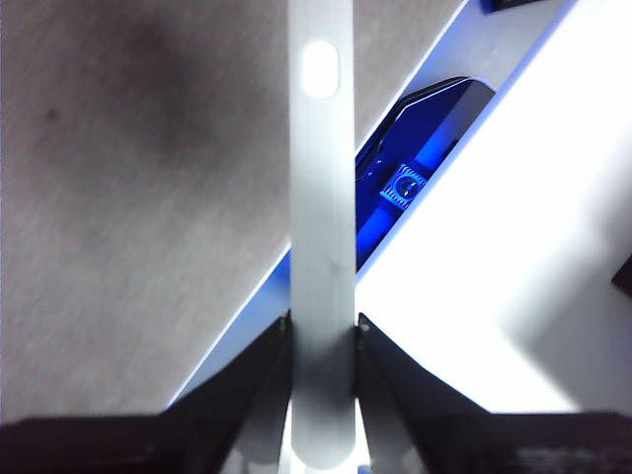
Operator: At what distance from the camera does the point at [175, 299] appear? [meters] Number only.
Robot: 0.270
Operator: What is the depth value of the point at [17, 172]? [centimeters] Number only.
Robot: 25.6
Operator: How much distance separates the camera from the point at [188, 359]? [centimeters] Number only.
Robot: 27.6
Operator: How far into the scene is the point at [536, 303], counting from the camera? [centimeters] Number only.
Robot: 27.8
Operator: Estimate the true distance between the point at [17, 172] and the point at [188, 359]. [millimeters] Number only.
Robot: 146
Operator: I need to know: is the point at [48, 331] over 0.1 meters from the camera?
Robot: yes
